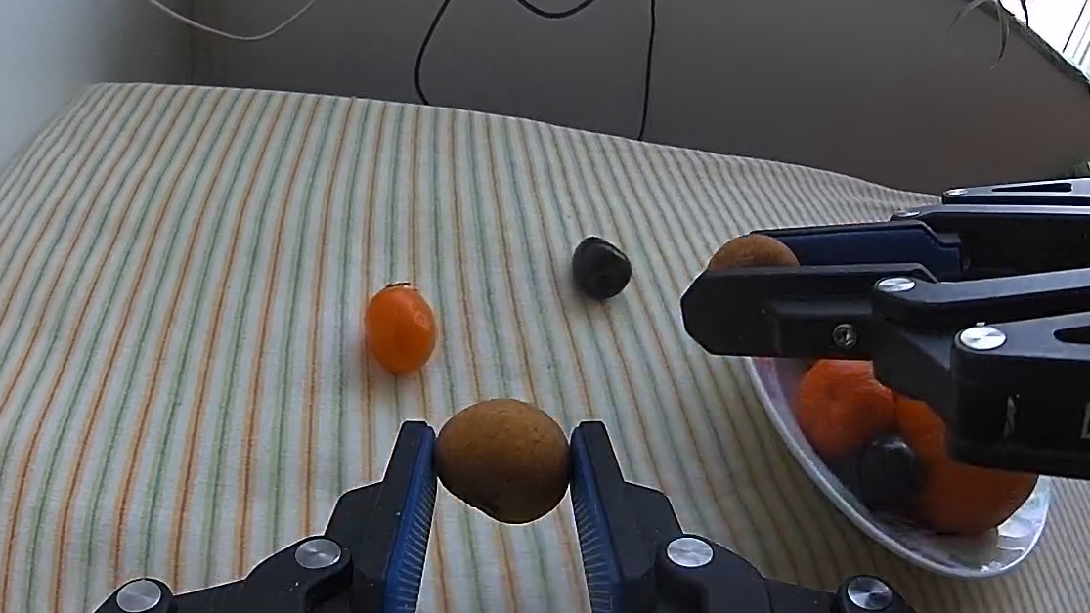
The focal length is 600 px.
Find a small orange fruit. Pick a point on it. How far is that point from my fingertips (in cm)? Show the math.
Where the fingertips would meet: at (499, 442), depth ≈ 13.1 cm
Small orange fruit: at (398, 321), depth ≈ 19.2 cm
Ahead = object depth − fingertip depth = 19.2 − 13.1 = 6.1 cm
Right of the fingertips ≈ -3.3 cm
Down from the fingertips ≈ -2.3 cm
Total distance = √(ahead² + right² + down²) = √(6.1² + (-3.3)² + (-2.3)²) = 7.3 cm
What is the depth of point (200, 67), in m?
0.47
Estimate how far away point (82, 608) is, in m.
0.11
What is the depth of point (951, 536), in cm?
15.5
